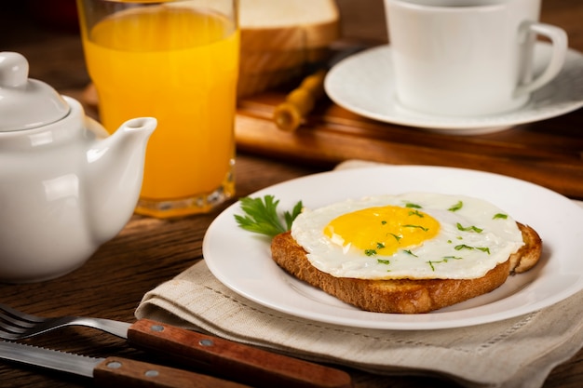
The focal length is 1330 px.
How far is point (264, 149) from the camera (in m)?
0.789
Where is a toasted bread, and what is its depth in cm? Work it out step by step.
Position in the image: (403, 287)
Edges: (286, 271), (535, 263)
Span in pixels = sqrt((535 - 286)^2 + (271 - 263)^2) = 249 px
Physical span ≈ 10.8 cm
Distance = focal length * physical span / span in pixels = 1330 * 10.8 / 249 = 57.7 cm
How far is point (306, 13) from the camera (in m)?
0.866
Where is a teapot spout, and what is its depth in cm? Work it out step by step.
Position in the image: (116, 176)
Edges: (97, 242), (134, 118)
Span in pixels = sqrt((134 - 97)^2 + (242 - 118)^2) = 129 px
Physical span ≈ 6.1 cm
Distance = focal length * physical span / span in pixels = 1330 * 6.1 / 129 = 62.9 cm
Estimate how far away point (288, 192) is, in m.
0.677
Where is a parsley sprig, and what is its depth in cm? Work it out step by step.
Position in the image: (265, 216)
Edges: (236, 214), (295, 217)
Span in pixels = sqrt((295 - 236)^2 + (217 - 214)^2) = 59 px
Physical span ≈ 2.9 cm
Distance = focal length * physical span / span in pixels = 1330 * 2.9 / 59 = 65.4 cm
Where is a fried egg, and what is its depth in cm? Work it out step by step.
Position in the image: (407, 237)
Edges: (293, 237), (521, 237)
Span in pixels = 521 - 293 = 228 px
Physical span ≈ 10.2 cm
Distance = focal length * physical span / span in pixels = 1330 * 10.2 / 228 = 59.5 cm
